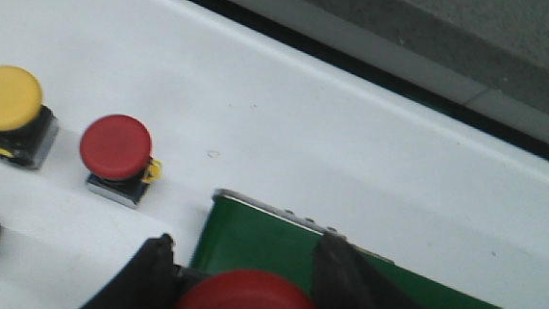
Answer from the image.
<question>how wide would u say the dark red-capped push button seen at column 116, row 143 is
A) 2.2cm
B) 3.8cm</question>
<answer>B</answer>
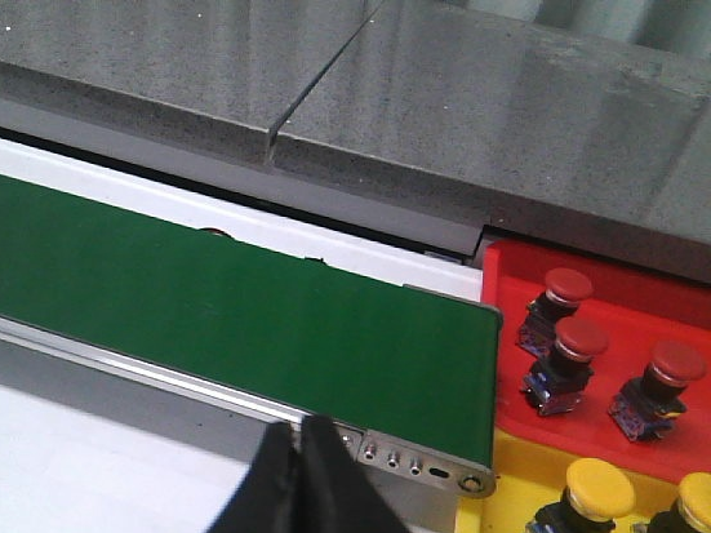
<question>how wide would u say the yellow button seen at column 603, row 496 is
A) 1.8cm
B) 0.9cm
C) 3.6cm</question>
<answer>C</answer>
